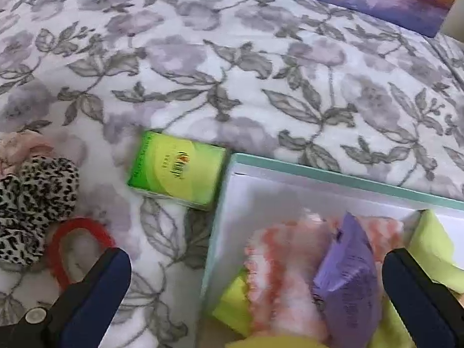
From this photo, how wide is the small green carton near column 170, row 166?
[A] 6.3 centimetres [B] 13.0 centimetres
[A]
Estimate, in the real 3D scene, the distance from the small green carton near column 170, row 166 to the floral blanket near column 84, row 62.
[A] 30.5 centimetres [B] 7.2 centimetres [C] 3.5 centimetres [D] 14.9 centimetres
[D]
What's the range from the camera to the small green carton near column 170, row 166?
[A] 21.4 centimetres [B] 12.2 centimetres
[A]
